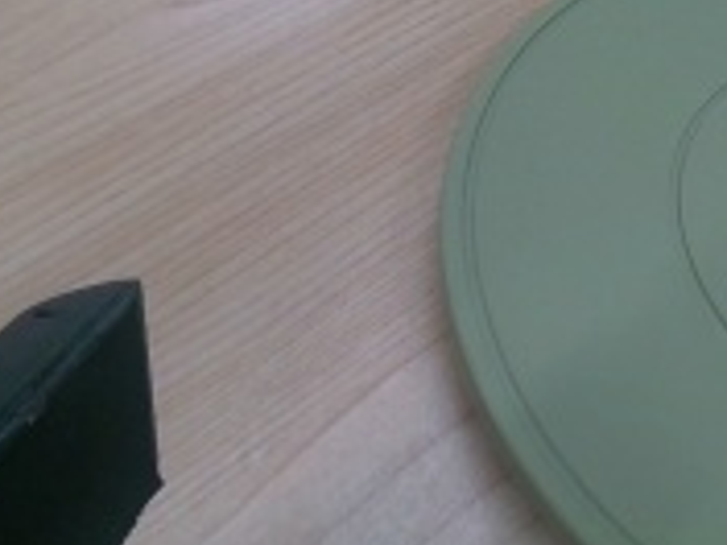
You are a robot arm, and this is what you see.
I want to know how far the spot at 262,163 is from the camera. A rough figure will do.
The spot at 262,163 sits about 17 cm away.
I want to know how far the spot at 551,460 is from the camera. A rough figure will do.
The spot at 551,460 sits about 13 cm away.
I want to know how far the spot at 625,72 is from the camera. A rough figure will do.
The spot at 625,72 sits about 17 cm away.
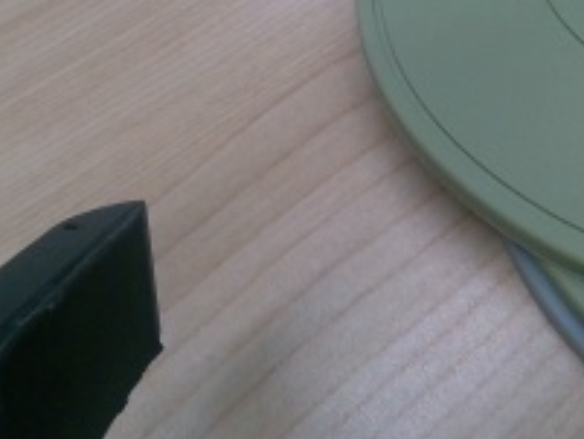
I want to know how far the spot at 379,286 is from the camera. A rough figure will do.
The spot at 379,286 sits about 12 cm away.
I want to know how far the spot at 579,85 is from the camera. A rough figure will do.
The spot at 579,85 sits about 12 cm away.
I want to know how far the spot at 108,129 is from the camera. A rough figure will do.
The spot at 108,129 sits about 15 cm away.
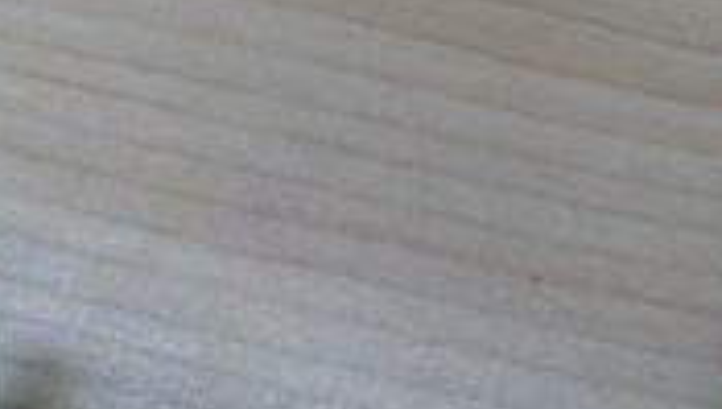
I want to know how far the spot at 480,398 is from the camera. A rough figure will do.
The spot at 480,398 sits about 10 cm away.
I want to know how far the spot at 303,6 is from the camera. A rough figure will do.
The spot at 303,6 sits about 12 cm away.
I want to know how far the spot at 113,233 is from the camera. A rough figure will do.
The spot at 113,233 sits about 10 cm away.
